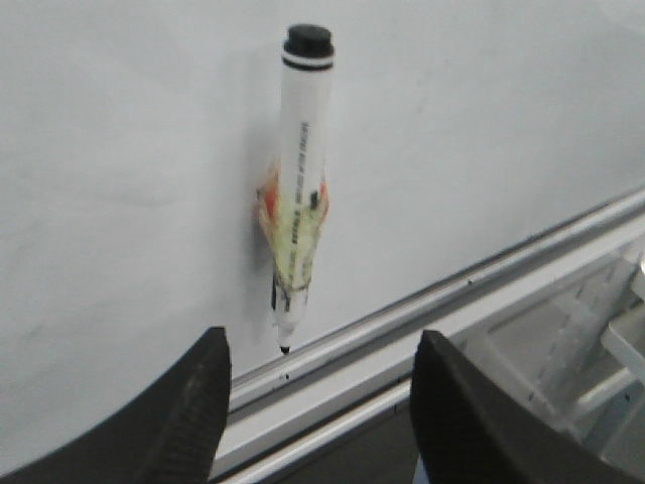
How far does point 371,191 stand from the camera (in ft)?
0.716

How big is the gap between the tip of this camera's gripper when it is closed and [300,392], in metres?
0.195

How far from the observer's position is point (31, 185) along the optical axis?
14.5 centimetres

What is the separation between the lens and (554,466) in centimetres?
6.7

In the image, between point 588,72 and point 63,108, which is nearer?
point 63,108

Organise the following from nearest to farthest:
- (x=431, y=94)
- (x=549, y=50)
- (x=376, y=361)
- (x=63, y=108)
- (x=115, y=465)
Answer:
(x=115, y=465) → (x=63, y=108) → (x=431, y=94) → (x=549, y=50) → (x=376, y=361)

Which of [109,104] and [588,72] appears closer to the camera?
[109,104]

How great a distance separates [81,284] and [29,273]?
1.7 cm

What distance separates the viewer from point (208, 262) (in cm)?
19.6

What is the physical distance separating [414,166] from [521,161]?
0.076 metres

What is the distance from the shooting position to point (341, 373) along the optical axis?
0.309m

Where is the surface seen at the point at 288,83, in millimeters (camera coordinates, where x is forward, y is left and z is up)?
(145, 10, 40)

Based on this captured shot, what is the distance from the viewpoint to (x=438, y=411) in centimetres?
9.7

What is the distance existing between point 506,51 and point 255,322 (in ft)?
0.530

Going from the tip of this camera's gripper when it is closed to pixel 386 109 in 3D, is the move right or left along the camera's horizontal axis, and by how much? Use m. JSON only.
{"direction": "right", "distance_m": 0.025}

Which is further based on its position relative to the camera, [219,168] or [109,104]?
[219,168]

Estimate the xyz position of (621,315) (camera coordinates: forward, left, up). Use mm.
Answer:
(541, -321, -100)

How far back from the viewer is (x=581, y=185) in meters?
0.315

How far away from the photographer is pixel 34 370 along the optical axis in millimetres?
183

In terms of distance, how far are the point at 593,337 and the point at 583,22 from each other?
421mm

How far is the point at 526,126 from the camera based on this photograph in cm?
24.9

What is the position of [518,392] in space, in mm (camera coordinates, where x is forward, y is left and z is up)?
(514, -200, -175)

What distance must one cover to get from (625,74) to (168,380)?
0.282 m

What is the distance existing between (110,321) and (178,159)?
0.231ft

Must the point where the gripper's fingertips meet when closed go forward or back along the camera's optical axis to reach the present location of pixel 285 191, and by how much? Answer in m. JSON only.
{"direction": "forward", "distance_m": 0.050}

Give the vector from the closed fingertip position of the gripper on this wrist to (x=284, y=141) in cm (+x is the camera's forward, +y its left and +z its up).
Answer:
(4.0, 1.2, 5.8)

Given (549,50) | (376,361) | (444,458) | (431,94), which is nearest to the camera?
(444,458)
